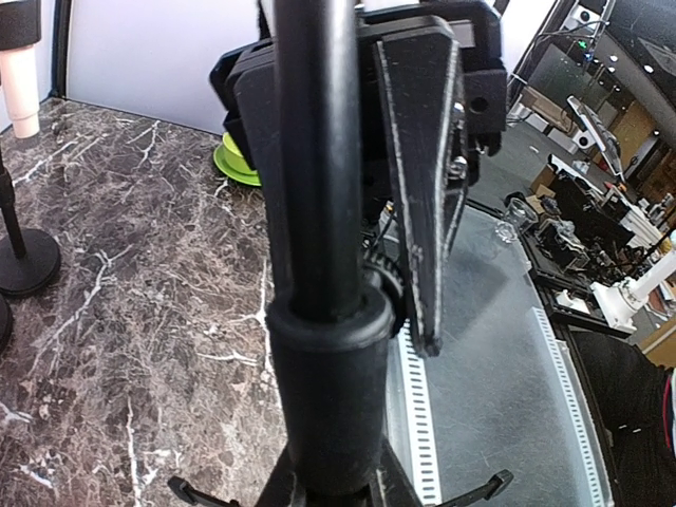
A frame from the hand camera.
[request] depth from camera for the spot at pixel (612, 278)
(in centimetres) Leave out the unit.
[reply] 289.0
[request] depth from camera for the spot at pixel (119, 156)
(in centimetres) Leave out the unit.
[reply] 55.9
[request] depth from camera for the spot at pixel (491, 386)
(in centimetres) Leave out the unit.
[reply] 51.1
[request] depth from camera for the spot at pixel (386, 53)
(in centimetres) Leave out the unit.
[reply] 8.3
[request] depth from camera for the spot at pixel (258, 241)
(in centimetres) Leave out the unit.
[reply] 54.8
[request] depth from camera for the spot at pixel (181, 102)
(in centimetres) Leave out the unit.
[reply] 73.5
